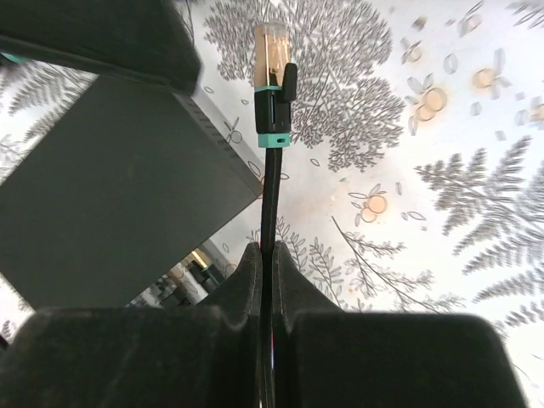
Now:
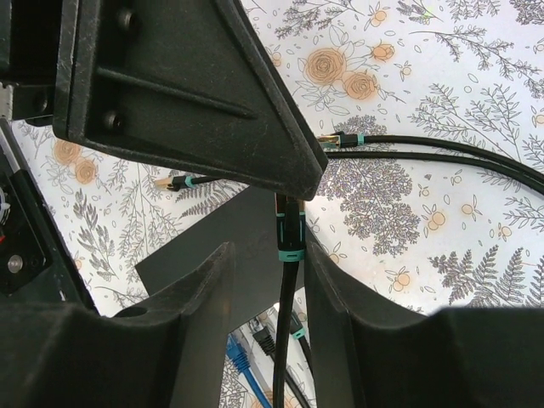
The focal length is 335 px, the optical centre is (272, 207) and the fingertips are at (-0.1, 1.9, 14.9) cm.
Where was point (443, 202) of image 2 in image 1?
[443, 71]
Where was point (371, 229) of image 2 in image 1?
[325, 128]
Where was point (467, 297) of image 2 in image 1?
[471, 223]
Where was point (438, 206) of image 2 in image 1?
[435, 77]
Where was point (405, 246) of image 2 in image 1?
[380, 153]
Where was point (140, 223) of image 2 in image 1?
out of view
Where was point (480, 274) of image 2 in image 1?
[496, 186]
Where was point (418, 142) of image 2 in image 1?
out of view
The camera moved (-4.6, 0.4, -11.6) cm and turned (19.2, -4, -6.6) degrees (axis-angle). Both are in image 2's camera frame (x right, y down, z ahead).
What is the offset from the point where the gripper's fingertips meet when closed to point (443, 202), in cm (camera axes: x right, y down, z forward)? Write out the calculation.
Same point in image 1: (443, 71)
Lens distortion: small
Corrected for the turn = (443, 71) rotated by (-19.2, 4, 6.6) degrees = (469, 208)
Parallax in x = 469 - 443 = 26 px
Pixels from centre = 469 - 272 = 197 px
Depth = (focal length * move right - pixels from centre * move ahead) / parallax = (335 * (-4.6) - 197 * (-11.6)) / 26 = (-1541 - (-2285.2)) / 26 = 744.2 / 26 = 28.6 cm
Right of the camera = (x - centre x) * depth / focal length = (443 - 272) * 28.6 / 335 = 14.6 cm
Down from the camera = (y - centre y) * depth / focal length = (202 - 207) * 28.6 / 335 = -0.4 cm
Offset = (right, down, depth) - fingertips = (14.6, -0.4, 28.6) - (-0.1, 1.9, 14.9) = (14.7, -2.3, 13.7) cm
Between the fingers? no
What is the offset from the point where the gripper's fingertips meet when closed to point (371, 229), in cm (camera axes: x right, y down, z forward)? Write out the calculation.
Same point in image 1: (325, 128)
Lens distortion: small
Corrected for the turn = (325, 128) rotated by (-19.2, 4, 6.6) degrees = (350, 249)
Parallax in x = 350 - 371 = -21 px
Pixels from centre = 350 - 272 = 78 px
Depth = (focal length * move right - pixels from centre * move ahead) / parallax = (335 * (-4.6) - 78 * (-11.6)) / (-21) = (-1541 - (-904.8)) / (-21) = -636.2 / (-21) = 30.3 cm
Right of the camera = (x - centre x) * depth / focal length = (371 - 272) * 30.3 / 335 = 9.0 cm
Down from the camera = (y - centre y) * depth / focal length = (229 - 207) * 30.3 / 335 = 2.0 cm
Offset = (right, down, depth) - fingertips = (9.0, 2.0, 30.3) - (-0.1, 1.9, 14.9) = (9.1, 0.1, 15.4) cm
Between the fingers? no
